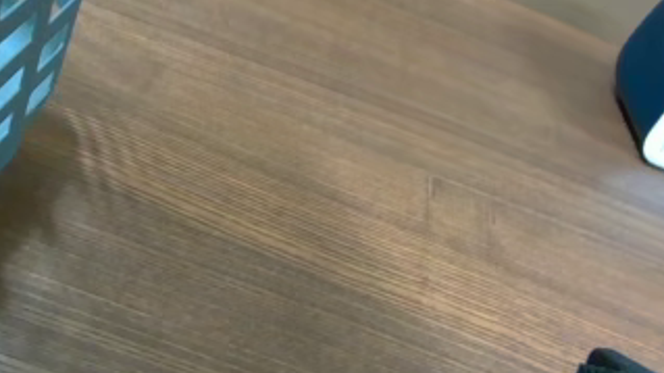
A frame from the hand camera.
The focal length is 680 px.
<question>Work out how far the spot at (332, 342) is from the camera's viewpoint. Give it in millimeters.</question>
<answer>about 286 millimeters</answer>
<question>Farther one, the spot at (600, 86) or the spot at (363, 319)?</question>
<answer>the spot at (600, 86)</answer>
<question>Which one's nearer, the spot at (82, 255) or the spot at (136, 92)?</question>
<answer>the spot at (82, 255)</answer>
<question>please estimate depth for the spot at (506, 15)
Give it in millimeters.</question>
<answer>about 578 millimeters</answer>
